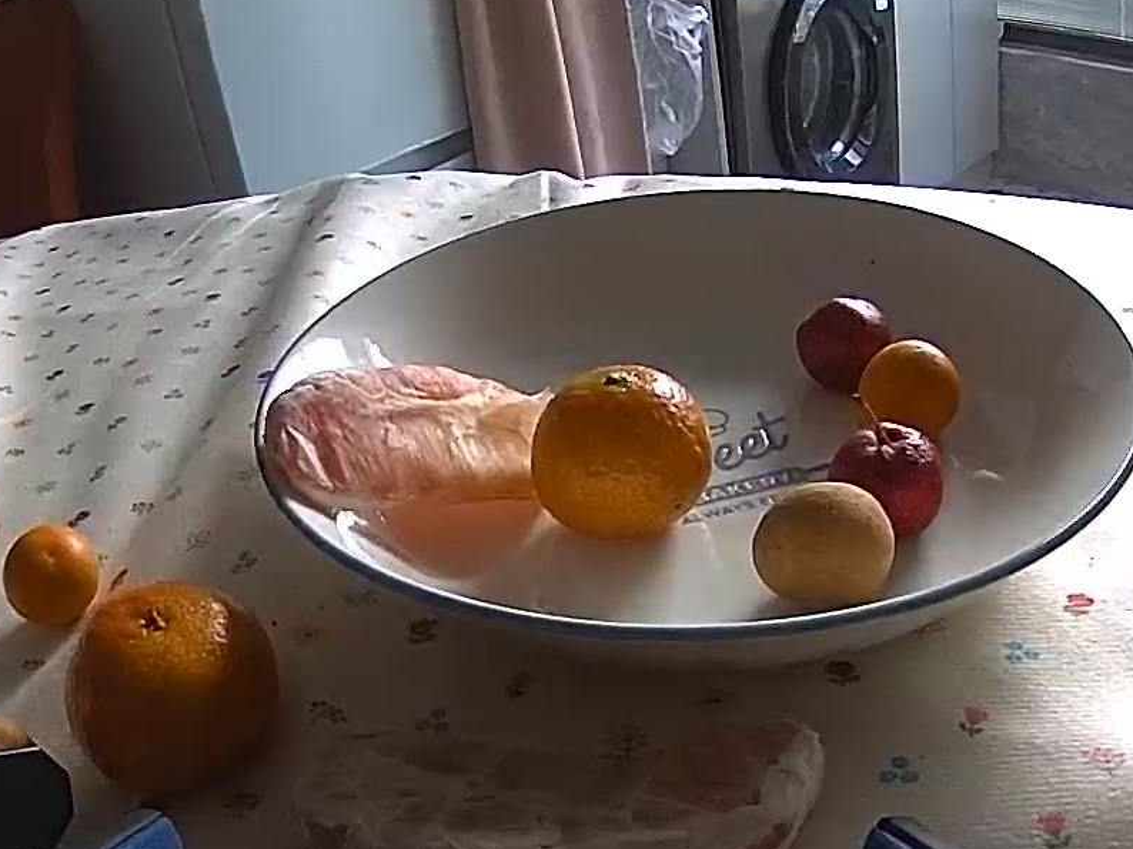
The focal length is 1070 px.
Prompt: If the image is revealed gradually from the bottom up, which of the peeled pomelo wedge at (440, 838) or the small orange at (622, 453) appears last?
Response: The small orange

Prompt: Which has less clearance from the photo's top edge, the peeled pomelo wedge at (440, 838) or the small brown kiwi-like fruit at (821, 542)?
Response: The small brown kiwi-like fruit

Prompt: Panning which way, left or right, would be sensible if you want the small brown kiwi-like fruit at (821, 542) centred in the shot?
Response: Right

